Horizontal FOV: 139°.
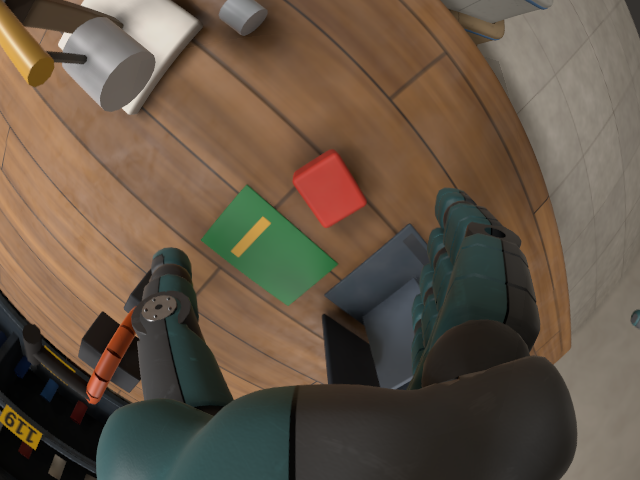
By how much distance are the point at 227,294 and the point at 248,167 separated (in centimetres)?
16.9

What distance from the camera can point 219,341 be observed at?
368 millimetres

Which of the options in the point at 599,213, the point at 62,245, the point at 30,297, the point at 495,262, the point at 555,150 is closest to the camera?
the point at 495,262

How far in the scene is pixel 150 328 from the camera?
0.301ft

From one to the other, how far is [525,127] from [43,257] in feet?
5.967

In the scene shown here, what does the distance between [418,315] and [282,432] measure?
0.173m

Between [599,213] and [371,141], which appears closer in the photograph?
[371,141]

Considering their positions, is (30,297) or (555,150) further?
(555,150)

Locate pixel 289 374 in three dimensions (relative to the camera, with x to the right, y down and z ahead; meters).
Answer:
(-0.052, 0.231, 0.412)

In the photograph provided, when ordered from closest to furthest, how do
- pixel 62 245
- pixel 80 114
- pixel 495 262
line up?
pixel 495 262 → pixel 80 114 → pixel 62 245

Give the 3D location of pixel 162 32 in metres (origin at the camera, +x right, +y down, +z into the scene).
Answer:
(-0.153, -0.201, 0.168)

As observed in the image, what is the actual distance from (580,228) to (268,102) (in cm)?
228.2

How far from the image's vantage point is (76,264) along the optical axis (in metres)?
0.294

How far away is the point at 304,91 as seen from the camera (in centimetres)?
22.6

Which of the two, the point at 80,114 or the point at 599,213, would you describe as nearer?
the point at 80,114

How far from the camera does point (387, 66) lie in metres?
0.217

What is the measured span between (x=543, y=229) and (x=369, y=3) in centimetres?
39.6

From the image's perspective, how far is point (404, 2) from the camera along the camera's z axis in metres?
0.183

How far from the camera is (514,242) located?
0.083 metres

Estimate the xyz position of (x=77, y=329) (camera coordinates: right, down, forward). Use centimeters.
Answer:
(-50.1, 18.5, 36.0)

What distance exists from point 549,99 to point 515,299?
66.17 inches

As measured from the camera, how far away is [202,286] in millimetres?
320

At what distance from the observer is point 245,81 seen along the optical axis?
21.7 centimetres
